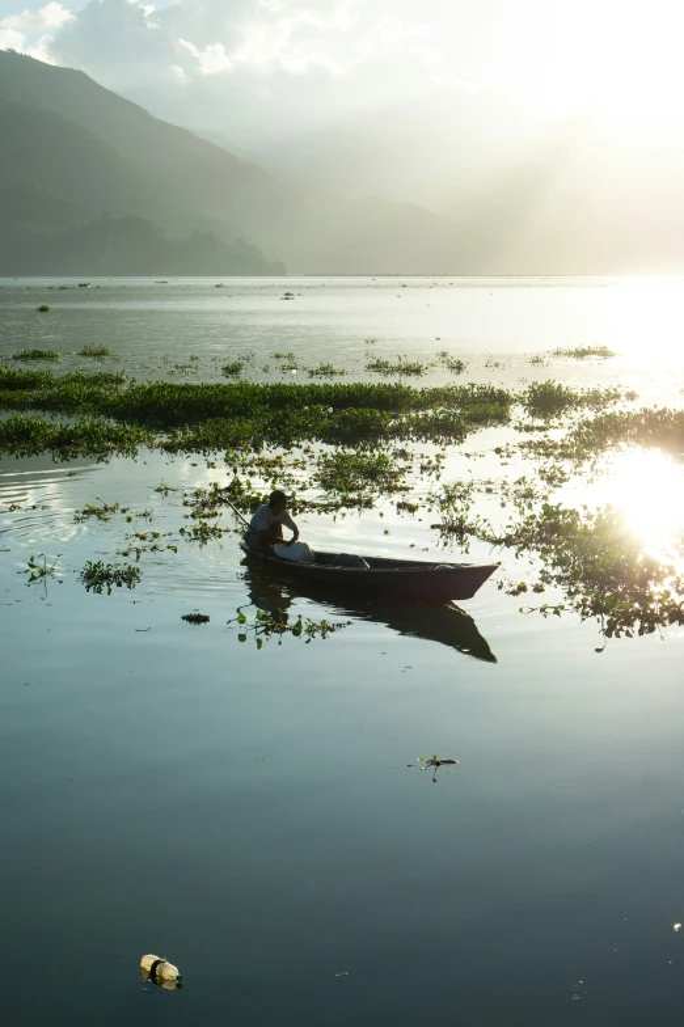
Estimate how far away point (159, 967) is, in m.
6.158
